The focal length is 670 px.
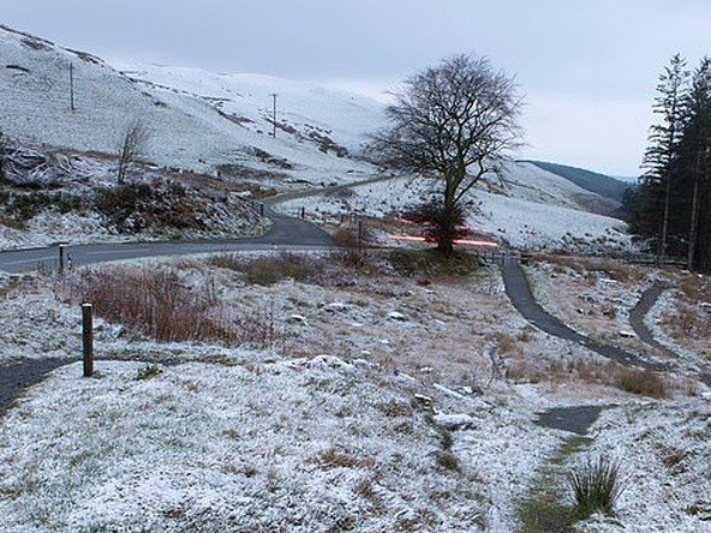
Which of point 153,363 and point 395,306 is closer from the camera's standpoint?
point 153,363

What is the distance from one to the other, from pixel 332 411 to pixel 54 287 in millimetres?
13049

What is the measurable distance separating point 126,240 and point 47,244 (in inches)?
169

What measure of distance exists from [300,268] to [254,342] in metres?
15.3

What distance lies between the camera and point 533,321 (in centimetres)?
3266

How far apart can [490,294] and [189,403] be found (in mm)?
28068

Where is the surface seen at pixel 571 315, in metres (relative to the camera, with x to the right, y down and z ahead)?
(11.42, 2.55, 34.20)

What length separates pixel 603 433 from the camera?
48.7ft

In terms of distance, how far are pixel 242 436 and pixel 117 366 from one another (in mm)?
5621

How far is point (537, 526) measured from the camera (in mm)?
9310

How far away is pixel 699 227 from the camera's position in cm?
5945

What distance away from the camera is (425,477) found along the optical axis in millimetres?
10031

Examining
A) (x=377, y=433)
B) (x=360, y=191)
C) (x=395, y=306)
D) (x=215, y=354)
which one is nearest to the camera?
(x=377, y=433)

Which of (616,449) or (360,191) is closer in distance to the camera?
(616,449)

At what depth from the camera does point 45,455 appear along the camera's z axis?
9283 millimetres

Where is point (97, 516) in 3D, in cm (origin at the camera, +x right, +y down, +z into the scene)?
(-262, 262, 728)

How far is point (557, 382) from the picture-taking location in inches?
853

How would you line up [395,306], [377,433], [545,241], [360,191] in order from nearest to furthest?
1. [377,433]
2. [395,306]
3. [545,241]
4. [360,191]

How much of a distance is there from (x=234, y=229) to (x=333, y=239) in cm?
601

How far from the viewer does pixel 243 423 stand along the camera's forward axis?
34.7 ft

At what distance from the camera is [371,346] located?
2311 centimetres

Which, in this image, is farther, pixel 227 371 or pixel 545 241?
pixel 545 241

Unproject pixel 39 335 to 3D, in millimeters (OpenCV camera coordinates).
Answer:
(-7412, 1767, 17607)
